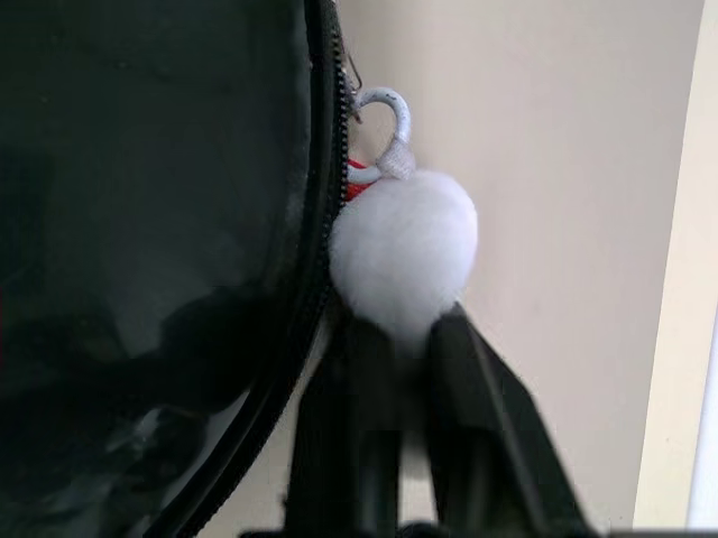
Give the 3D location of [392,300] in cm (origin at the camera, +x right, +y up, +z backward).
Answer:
(0.6, -0.5, -7.2)

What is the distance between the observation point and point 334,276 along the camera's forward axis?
0.270 ft

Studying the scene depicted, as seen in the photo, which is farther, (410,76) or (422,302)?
(410,76)

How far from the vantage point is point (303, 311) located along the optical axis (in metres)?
0.09

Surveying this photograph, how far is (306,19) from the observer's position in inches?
3.34

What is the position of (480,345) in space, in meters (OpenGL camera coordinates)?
(0.019, -0.012, -0.068)

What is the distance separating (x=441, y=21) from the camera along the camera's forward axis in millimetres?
117

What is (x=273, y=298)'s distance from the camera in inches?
3.36

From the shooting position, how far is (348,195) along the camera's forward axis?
0.292 feet

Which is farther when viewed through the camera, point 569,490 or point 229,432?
point 229,432

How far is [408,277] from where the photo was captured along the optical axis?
0.07 metres

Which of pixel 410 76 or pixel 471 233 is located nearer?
pixel 471 233

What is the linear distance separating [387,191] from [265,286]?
0.03 meters

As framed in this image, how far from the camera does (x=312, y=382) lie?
0.07 meters

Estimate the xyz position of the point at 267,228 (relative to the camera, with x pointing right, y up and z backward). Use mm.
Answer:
(-16, 8, -84)

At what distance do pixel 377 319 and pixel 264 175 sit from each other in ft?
0.12

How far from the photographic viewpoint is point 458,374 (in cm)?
6.3

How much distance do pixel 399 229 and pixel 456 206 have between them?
11 mm
